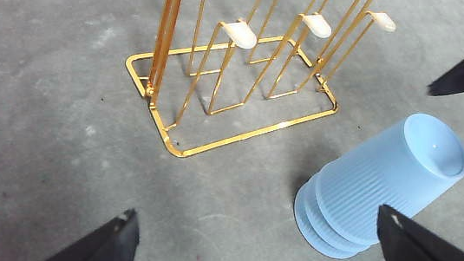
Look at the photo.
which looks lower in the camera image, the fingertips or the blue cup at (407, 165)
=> The fingertips.
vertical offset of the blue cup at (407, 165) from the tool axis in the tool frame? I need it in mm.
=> 46 mm down.
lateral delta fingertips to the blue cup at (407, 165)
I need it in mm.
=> 97 mm to the right.
